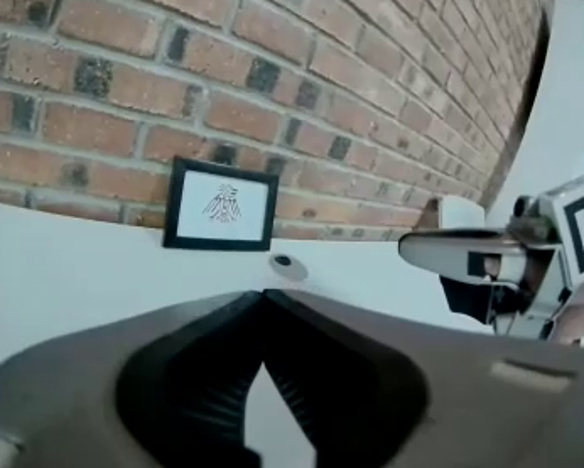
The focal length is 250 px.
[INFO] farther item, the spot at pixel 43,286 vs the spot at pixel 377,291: The spot at pixel 377,291.
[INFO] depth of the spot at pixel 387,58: 13.9 inches.
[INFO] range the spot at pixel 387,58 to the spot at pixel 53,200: 21.2 inches.
